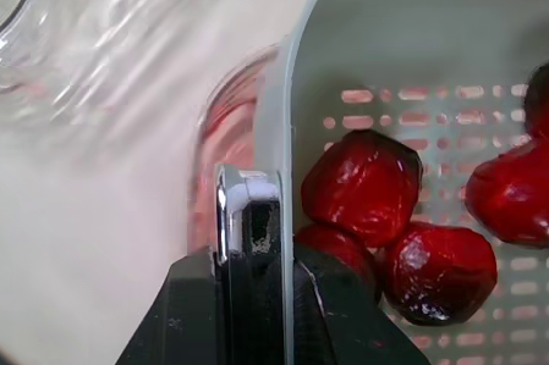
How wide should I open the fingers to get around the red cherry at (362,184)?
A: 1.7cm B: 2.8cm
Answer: B
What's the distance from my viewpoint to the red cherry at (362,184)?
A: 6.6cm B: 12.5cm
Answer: B
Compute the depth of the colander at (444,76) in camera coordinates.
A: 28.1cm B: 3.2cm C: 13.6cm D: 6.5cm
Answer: C
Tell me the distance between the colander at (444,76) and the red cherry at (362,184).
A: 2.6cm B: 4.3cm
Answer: B
